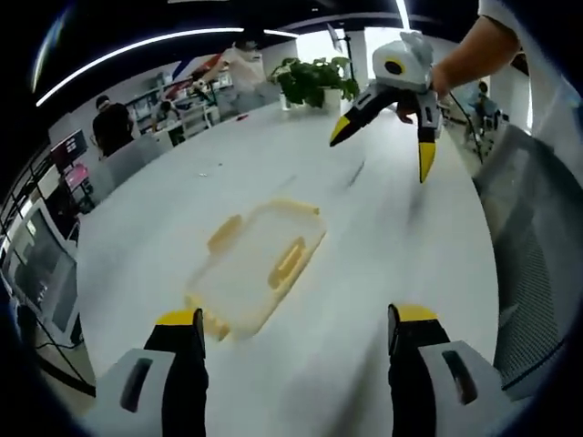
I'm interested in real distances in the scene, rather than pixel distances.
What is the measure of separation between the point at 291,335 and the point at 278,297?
0.041m

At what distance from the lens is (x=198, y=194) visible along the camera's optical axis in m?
0.367

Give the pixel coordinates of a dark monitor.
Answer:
(36,273)

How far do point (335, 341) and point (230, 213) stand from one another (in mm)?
241

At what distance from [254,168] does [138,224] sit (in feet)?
0.982

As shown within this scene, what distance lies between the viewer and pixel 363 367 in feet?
0.392

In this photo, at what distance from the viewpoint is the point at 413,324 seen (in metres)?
0.074

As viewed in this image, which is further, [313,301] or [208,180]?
[208,180]

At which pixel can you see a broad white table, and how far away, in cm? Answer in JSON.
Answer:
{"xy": [273, 173], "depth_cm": 37.8}

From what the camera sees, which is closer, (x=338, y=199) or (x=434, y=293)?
(x=434, y=293)

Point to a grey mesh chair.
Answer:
(533, 237)

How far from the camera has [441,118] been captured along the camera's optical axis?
16.9cm

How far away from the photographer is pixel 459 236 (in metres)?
0.197

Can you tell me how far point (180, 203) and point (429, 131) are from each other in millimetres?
446

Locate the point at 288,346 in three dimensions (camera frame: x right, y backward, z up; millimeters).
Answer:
(-8, -145, -113)

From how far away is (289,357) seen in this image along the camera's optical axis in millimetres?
137

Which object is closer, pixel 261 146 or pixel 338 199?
pixel 338 199

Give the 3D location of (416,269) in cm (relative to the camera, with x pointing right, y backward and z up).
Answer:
(13.3, -18.0, -5.6)

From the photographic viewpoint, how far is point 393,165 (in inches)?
13.79

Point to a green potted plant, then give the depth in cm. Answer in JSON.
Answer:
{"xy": [312, 80], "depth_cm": 62.4}

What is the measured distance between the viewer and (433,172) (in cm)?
31.8
